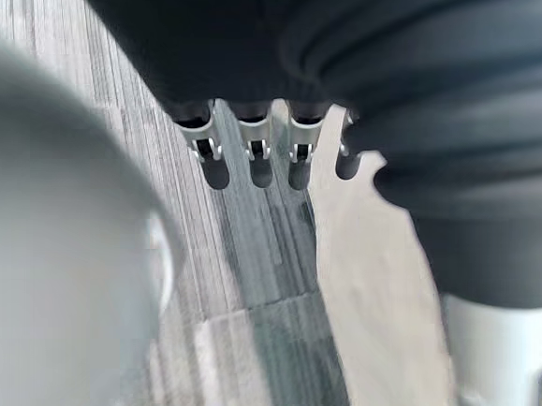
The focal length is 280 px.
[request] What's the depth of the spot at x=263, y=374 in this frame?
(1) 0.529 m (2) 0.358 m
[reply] 1
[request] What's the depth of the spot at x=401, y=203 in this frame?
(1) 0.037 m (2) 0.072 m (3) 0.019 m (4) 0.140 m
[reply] 2
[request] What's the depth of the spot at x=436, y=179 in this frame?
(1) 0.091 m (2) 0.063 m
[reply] 2
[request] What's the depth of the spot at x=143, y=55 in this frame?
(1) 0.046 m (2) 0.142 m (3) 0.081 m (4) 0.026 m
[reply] 3
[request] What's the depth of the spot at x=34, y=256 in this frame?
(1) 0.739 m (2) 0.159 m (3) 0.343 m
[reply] 2
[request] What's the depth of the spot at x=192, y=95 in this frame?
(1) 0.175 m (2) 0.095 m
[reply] 2
